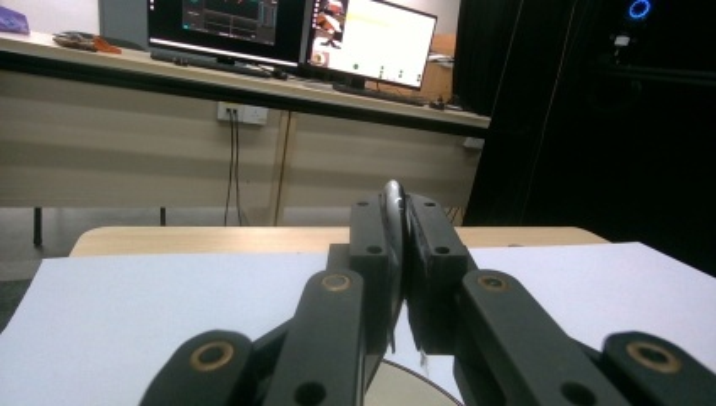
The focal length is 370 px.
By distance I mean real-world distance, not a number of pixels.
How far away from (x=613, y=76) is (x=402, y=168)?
2.717 ft

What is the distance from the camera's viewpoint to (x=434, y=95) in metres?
2.134

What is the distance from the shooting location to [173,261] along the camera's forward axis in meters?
0.309

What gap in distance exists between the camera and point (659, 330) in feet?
1.178

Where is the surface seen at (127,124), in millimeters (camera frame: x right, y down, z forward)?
(-699, -239, 1102)

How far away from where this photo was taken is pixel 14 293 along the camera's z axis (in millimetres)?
1103

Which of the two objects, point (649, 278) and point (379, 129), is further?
point (379, 129)

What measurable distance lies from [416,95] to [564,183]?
87.2 cm

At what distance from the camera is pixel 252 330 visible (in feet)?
0.826

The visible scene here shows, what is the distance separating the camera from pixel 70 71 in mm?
951

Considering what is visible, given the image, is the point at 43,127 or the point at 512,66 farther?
the point at 512,66

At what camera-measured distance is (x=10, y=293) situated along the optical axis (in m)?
1.102

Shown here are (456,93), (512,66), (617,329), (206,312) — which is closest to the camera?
(206,312)

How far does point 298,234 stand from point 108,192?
1.017 m

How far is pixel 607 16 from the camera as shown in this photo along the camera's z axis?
1210mm

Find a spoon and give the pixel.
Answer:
[392,198]

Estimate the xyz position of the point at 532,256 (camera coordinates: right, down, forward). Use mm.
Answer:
(225, 68, 472)

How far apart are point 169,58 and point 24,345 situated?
4.210ft
